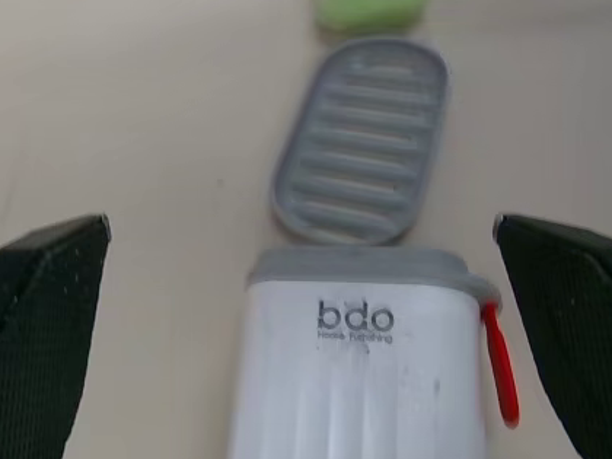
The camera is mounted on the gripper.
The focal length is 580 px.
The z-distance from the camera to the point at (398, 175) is 221mm.
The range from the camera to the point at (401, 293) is 156mm.
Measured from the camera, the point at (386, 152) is 227mm away.
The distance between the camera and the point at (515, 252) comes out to 102mm.
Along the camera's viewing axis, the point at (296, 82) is 252mm out.
